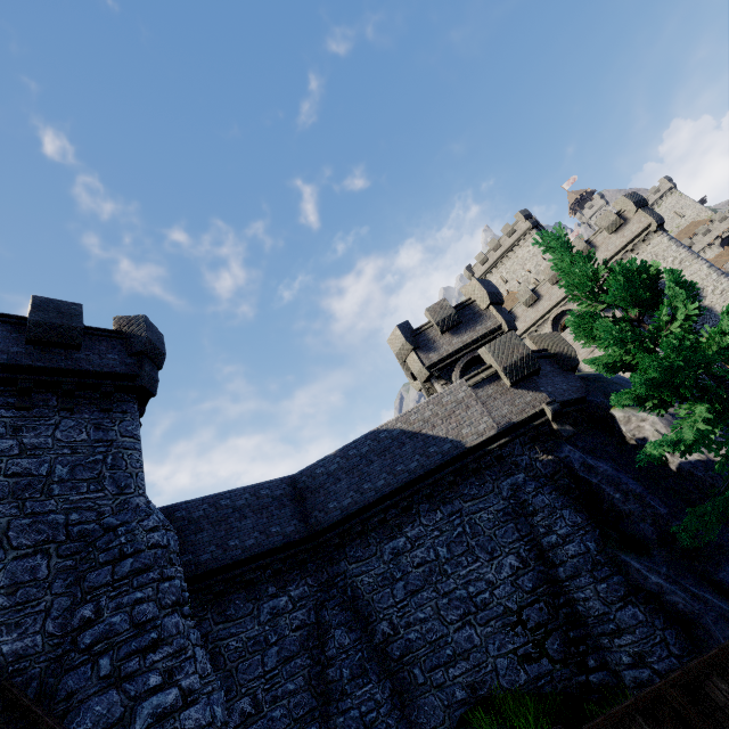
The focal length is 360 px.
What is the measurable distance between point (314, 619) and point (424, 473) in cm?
636

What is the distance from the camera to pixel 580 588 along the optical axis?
10.7 meters

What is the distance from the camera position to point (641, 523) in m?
10.7

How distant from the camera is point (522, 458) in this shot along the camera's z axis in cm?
1352

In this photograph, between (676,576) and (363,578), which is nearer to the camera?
(676,576)

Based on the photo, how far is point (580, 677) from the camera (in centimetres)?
1051

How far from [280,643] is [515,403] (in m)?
11.7

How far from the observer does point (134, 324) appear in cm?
1396

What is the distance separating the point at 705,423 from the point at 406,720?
38.4 ft

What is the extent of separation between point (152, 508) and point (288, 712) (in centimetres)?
740

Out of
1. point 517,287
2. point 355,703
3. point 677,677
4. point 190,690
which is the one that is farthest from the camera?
point 517,287

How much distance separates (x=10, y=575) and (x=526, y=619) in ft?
45.6

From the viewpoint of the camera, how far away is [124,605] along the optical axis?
343 inches

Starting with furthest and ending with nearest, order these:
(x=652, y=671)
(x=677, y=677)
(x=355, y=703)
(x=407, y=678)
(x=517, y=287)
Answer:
(x=517, y=287) > (x=407, y=678) > (x=355, y=703) > (x=652, y=671) > (x=677, y=677)

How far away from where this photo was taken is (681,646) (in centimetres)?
911

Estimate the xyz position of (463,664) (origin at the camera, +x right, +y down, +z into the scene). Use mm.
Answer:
(3117, 9495, 11531)

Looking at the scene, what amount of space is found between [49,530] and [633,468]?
56.6ft

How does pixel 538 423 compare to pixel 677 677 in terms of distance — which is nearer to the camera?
pixel 677 677

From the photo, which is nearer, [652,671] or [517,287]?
[652,671]

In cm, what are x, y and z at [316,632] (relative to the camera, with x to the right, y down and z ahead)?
(-167, 926, 1258)

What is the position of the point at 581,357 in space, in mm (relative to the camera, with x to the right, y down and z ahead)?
(17506, -597, 29406)

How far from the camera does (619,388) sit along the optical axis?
14781 millimetres

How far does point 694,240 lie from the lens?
7056 centimetres
